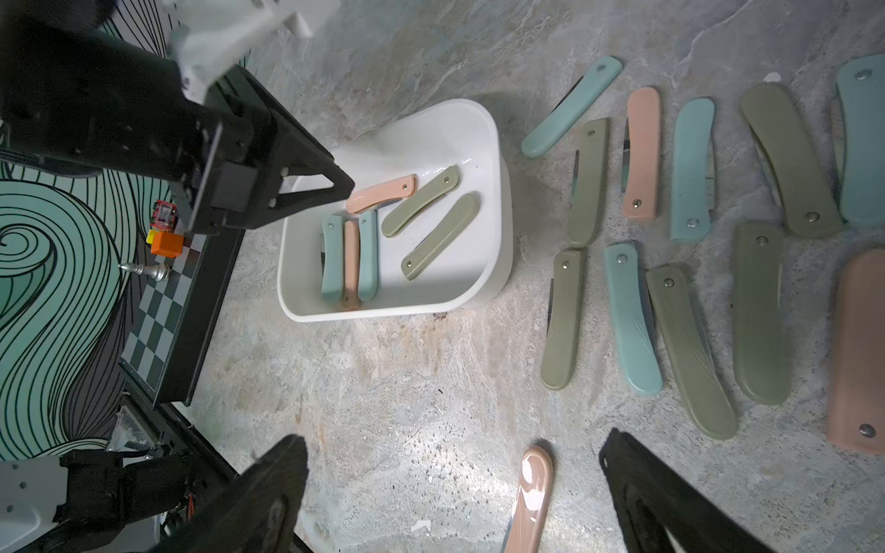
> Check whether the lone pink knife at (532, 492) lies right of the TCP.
yep
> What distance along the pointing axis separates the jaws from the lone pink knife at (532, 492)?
about 7.2 centimeters
